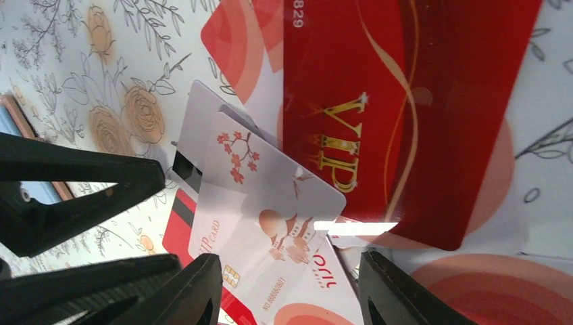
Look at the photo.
To face the white VIP card at 265,200 head-on, the hand should translate 11mm to the left and 13mm up.
For the fingertips to be even with the white VIP card at 265,200, the arm must advance 21mm.
